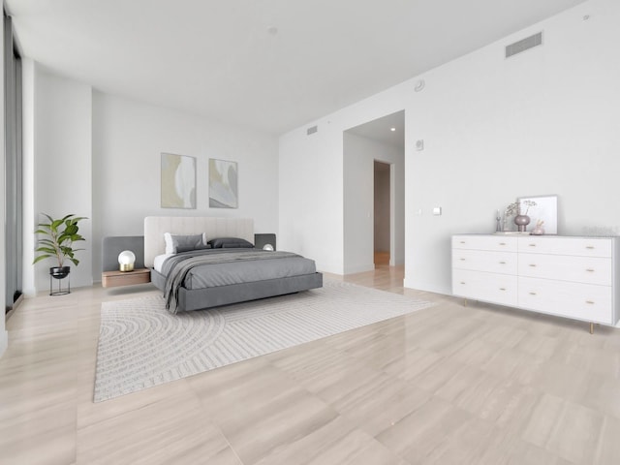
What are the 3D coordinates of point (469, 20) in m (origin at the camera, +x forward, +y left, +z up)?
(3.13, -1.70, 2.26)

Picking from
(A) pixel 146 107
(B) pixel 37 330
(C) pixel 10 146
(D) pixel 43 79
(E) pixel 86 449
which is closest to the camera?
(E) pixel 86 449

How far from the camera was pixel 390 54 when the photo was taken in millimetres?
3762

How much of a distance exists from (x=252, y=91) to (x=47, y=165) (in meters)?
3.19

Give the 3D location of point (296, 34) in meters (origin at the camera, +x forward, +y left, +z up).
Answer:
(3.34, 0.15, 2.26)

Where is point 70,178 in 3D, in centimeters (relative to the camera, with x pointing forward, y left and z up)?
(439, 359, 81)

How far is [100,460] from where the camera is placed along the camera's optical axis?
1140 mm

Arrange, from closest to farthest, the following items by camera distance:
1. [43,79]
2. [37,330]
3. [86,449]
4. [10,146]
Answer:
[86,449] < [37,330] < [10,146] < [43,79]

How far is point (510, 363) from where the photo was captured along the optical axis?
196 cm

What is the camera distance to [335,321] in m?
2.85

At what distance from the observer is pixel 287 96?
4957 millimetres

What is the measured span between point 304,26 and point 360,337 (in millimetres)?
3264

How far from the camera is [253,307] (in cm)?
331

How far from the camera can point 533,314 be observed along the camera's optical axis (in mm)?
3100

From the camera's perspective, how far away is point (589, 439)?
1.27 meters

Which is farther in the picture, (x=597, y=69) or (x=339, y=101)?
(x=339, y=101)

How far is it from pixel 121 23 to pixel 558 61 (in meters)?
4.62

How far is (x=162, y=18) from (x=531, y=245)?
440 centimetres

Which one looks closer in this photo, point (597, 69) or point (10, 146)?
point (597, 69)

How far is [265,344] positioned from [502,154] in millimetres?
3382

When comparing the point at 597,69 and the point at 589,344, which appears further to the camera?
the point at 597,69

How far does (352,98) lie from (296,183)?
2.21 m

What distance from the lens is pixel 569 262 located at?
260 cm
